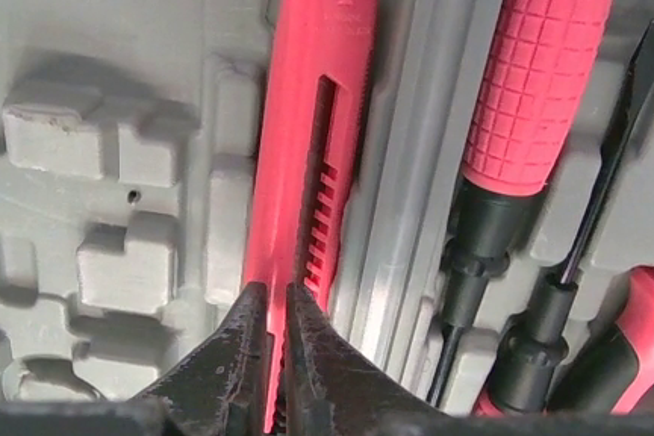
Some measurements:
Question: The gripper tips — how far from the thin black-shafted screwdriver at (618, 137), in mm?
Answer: about 89 mm

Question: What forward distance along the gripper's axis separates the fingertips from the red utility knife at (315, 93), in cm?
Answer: about 2.5 cm

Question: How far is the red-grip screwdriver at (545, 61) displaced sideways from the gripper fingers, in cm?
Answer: right: 5.6 cm

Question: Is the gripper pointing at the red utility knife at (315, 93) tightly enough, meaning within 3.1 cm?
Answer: no

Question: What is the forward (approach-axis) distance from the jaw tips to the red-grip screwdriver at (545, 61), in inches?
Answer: about 0.8 in

